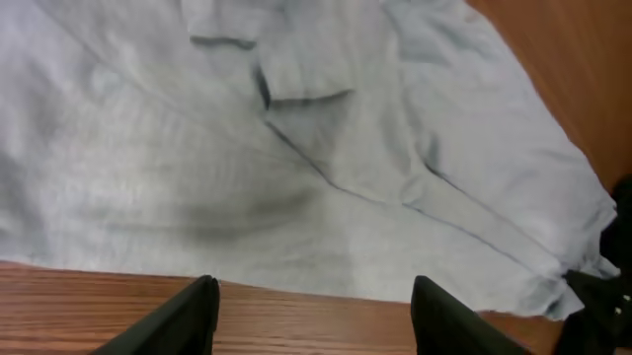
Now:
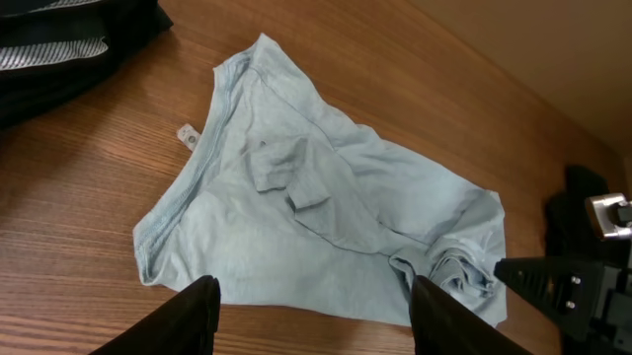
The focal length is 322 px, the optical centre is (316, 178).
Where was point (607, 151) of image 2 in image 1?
out of view
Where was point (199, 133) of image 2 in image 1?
out of view
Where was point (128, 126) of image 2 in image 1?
out of view
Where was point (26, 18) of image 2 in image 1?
out of view
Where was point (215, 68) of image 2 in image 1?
out of view
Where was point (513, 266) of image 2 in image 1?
moved
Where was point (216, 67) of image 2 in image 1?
out of view
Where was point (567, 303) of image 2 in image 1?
moved
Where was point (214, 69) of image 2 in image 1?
out of view
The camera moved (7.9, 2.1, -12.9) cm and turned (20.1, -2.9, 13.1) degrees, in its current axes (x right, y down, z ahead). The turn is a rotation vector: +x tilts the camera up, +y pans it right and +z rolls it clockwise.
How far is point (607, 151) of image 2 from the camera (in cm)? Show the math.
Same point in image 1: out of view, so can't triangulate
Depth: about 81.1 cm
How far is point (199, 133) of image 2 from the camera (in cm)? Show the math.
Same point in image 1: out of view, so can't triangulate
Depth: about 29.7 cm
